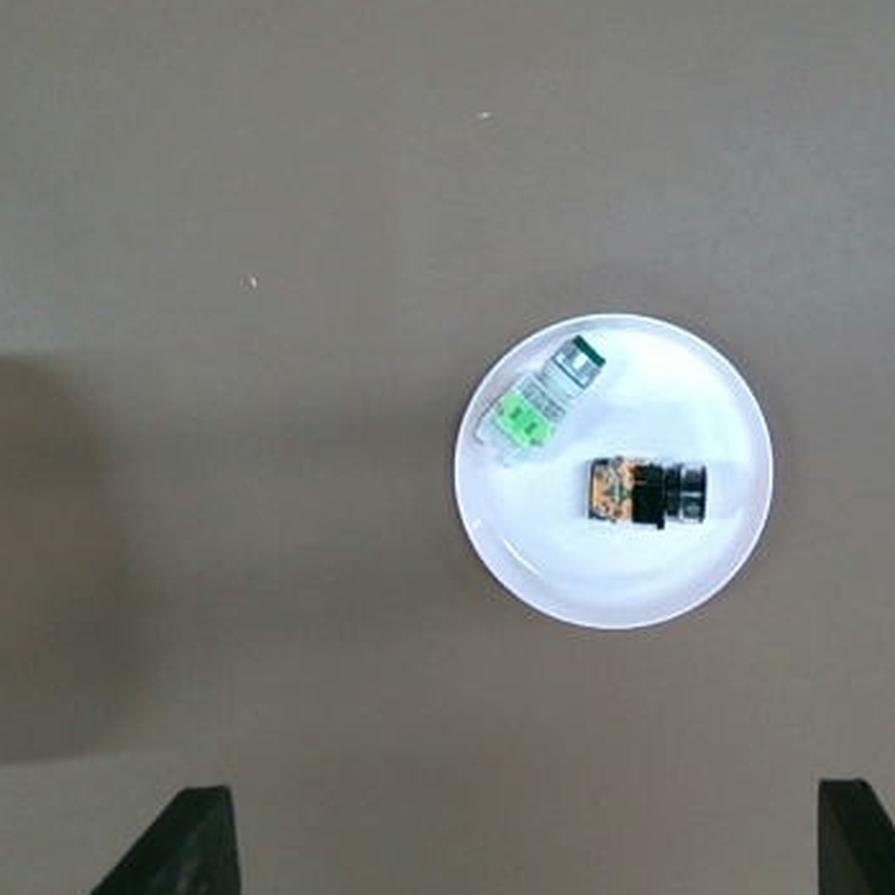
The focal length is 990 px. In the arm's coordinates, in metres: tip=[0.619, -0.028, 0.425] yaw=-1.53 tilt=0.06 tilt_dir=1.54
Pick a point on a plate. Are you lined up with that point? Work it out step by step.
Plate: at (668, 400)
Spot straight below the gripper: (610, 464)
Offset right in the image ≈ 0.033 m
Offset up in the image ≈ 0.036 m
Image right, in the arm's axes = (cos(yaw), sin(yaw)) = (cos(-1.53), sin(-1.53)) = (0.041, -0.999)
Image up, in the arm's axes = (-sin(yaw), cos(yaw)) = (0.999, 0.041)
Move = offset right * image right + offset up * image up = 0.033 * (0.041, -0.999) + 0.036 * (0.999, 0.041) = (0.037, -0.031) m
Goal = tip + move = (0.619, -0.028) + (0.037, -0.031) = (0.656, -0.059) m
Length of the move = sqrt(0.037^2 + (-0.031)^2) = 0.048 m
Lined up (within 0.02 m)? 0.048 >= 0.02, so no
